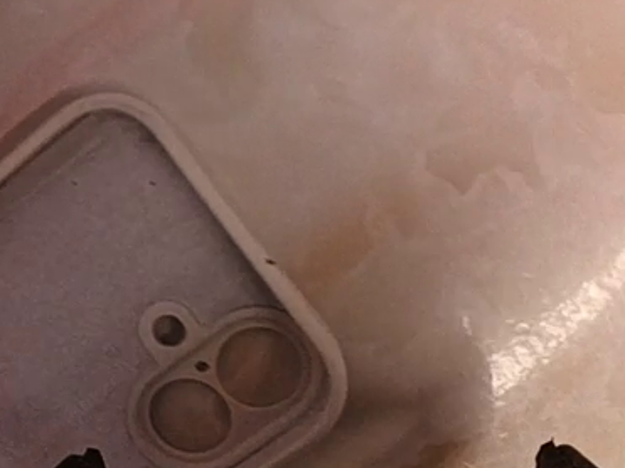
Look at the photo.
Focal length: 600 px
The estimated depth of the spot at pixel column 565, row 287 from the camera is 11.4cm.
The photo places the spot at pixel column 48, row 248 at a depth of 11.1cm.
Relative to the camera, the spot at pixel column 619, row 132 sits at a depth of 11.1cm.
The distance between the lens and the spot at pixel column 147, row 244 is 11.1cm.
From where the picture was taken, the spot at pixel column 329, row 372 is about 11.5cm away.
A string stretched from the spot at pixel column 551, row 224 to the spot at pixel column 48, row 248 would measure 10.1cm.
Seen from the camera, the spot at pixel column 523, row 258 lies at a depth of 11.3cm.
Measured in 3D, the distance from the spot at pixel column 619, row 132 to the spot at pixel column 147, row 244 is 9.8cm.
